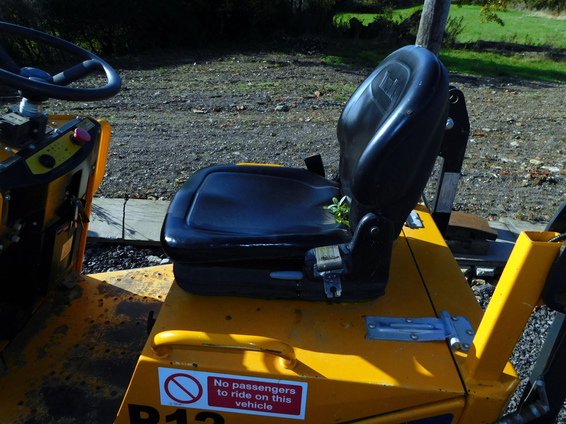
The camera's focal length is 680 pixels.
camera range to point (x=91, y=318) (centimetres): 193
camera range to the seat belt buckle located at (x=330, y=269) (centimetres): 147
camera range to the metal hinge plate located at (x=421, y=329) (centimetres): 148
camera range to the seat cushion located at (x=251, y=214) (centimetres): 169
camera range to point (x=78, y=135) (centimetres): 169
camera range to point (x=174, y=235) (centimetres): 155
